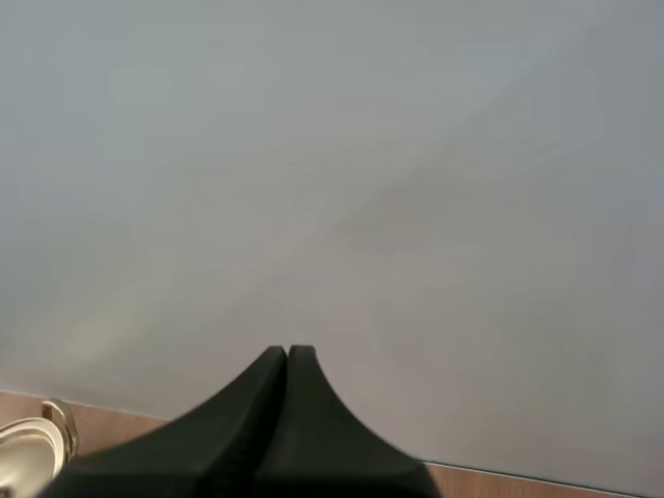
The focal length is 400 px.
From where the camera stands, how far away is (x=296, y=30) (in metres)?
0.21

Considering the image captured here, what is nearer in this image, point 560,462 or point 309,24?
point 309,24

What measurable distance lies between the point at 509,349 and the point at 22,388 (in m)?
0.72

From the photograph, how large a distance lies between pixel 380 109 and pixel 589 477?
386 mm

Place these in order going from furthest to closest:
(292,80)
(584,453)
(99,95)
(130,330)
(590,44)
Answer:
(130,330)
(584,453)
(99,95)
(292,80)
(590,44)

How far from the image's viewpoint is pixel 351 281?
30.0 centimetres

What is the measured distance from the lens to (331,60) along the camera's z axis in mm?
213

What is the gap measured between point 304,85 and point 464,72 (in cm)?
8.5

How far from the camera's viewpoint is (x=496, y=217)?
242 mm

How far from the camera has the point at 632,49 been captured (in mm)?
179

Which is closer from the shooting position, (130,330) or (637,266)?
(637,266)

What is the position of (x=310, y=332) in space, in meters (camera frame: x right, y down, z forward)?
(-0.020, 0.068, 0.345)

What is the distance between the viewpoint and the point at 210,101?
0.24 meters

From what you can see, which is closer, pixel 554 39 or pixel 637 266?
pixel 554 39

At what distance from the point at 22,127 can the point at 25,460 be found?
0.40m

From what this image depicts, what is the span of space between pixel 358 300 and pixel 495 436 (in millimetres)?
193

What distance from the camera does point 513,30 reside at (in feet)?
0.61

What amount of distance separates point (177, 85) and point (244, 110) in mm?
44

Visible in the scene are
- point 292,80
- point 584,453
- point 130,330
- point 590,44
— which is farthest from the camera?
point 130,330

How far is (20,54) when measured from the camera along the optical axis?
0.26m

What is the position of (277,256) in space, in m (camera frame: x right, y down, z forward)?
(-0.043, 0.003, 0.305)

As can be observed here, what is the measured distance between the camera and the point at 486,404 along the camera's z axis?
0.34 m

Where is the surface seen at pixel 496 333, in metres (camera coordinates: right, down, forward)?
(0.119, 0.059, 0.294)
